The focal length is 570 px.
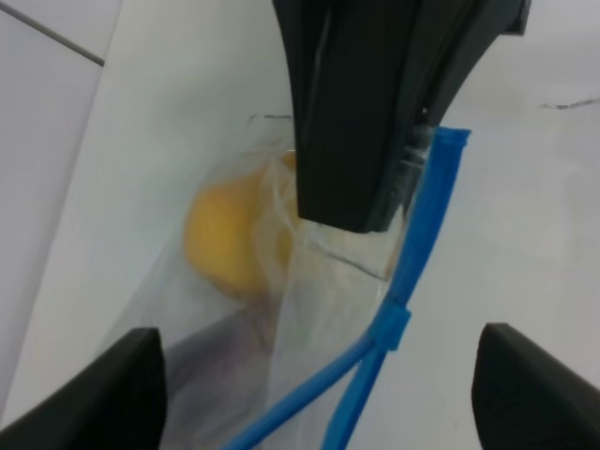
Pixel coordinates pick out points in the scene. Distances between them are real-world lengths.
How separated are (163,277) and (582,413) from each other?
0.386 meters

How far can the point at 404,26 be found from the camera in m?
0.139

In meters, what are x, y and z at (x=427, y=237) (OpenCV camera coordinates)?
(0.032, 0.002, 0.150)

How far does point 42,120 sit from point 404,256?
18.90 inches

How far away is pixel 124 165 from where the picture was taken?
1.694 feet

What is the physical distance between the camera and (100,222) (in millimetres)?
510

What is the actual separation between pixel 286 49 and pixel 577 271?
19.2 centimetres

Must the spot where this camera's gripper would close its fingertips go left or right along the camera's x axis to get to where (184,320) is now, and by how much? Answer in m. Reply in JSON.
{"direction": "left", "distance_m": 0.091}

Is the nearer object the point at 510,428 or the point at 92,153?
the point at 510,428

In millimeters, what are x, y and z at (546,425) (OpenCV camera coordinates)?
(39, 31, 92)

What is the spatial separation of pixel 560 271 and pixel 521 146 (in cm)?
7.4

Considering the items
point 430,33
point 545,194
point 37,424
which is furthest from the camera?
point 545,194

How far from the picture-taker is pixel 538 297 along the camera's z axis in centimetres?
28.4

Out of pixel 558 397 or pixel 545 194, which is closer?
pixel 558 397

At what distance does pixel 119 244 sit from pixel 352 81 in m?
0.377

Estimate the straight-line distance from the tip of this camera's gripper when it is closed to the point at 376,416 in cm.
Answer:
20.3

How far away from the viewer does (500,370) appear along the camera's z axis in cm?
10.9

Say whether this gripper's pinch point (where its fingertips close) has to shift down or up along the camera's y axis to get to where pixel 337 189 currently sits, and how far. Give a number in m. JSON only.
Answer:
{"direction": "up", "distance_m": 0.041}

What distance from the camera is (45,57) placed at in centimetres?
53.0

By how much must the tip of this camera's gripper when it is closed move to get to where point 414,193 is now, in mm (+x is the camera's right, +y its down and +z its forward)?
(26, -40, 30)

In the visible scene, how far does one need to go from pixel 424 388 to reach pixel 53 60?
1.477ft

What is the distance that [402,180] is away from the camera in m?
0.155

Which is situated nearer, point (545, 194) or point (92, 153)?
point (545, 194)

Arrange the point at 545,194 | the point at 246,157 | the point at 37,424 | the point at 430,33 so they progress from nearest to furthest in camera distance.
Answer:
the point at 37,424 < the point at 430,33 < the point at 545,194 < the point at 246,157

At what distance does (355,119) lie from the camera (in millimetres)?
151

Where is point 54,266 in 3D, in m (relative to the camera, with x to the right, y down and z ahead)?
(-0.232, 0.035, 0.533)

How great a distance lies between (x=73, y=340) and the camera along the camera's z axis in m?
0.479
